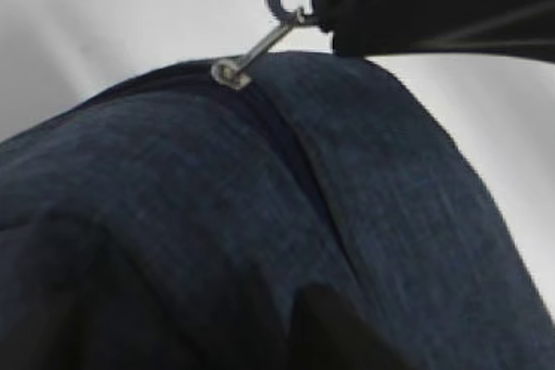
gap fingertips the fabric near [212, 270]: 0.7 inches
